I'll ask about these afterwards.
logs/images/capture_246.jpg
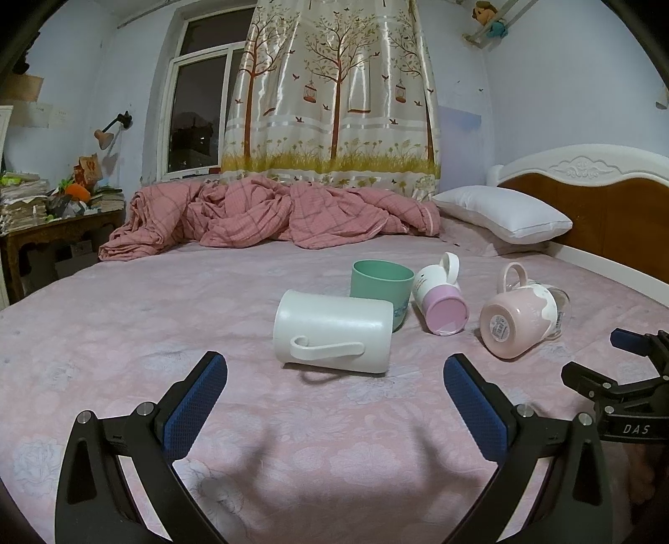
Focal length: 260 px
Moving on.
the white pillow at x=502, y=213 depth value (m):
0.767
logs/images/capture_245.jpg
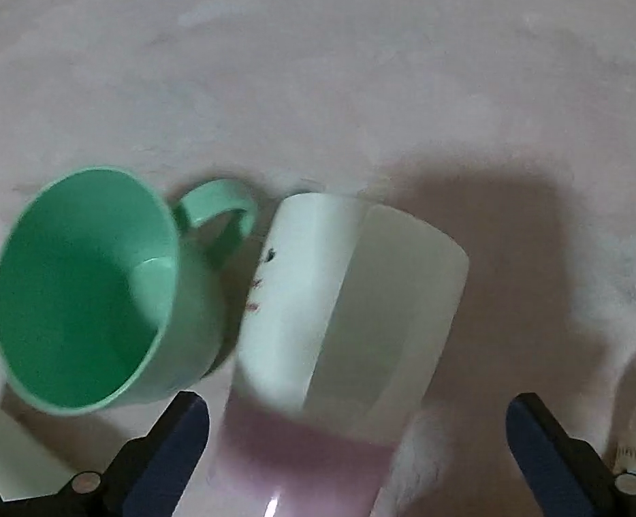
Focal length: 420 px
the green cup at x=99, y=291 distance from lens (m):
0.196
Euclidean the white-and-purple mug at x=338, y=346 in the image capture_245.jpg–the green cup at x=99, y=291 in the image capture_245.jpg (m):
0.143
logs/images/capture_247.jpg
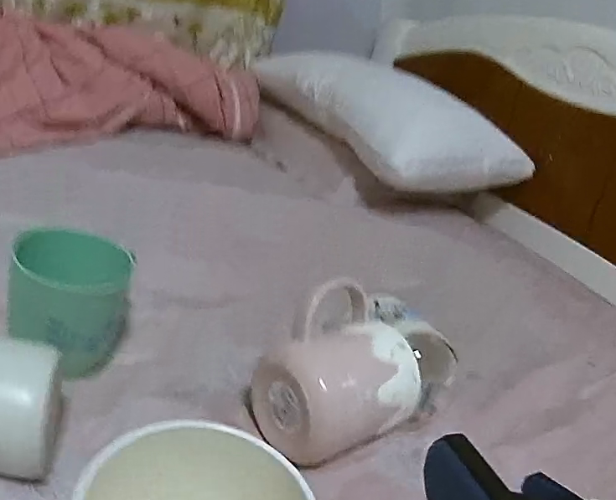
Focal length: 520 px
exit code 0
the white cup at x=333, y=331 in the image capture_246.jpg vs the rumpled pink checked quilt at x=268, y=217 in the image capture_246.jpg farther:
rumpled pink checked quilt
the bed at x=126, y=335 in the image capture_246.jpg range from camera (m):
0.279
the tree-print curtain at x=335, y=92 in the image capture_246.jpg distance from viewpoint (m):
1.166
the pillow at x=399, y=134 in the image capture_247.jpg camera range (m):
0.917
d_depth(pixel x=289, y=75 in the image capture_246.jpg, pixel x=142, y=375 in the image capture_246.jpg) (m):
0.841
